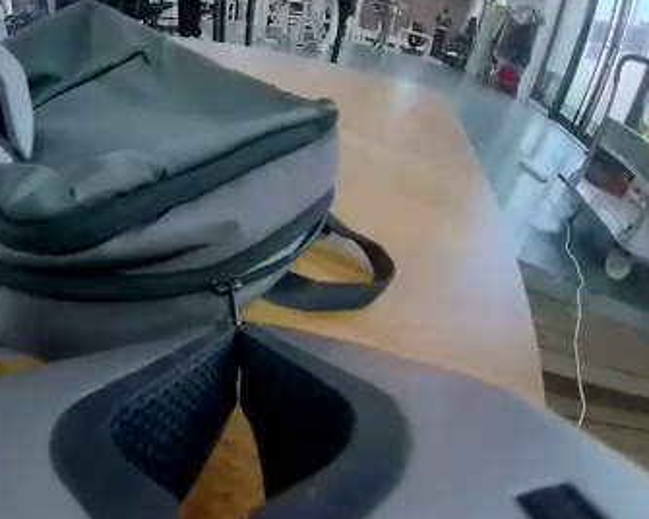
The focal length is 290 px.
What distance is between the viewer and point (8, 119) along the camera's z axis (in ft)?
0.338

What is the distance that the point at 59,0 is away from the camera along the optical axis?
54.45 inches

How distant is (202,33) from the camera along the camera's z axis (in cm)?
286.6

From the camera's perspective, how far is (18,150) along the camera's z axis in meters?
0.111

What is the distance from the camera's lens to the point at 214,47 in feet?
2.330

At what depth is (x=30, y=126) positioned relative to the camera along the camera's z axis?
11.9 cm
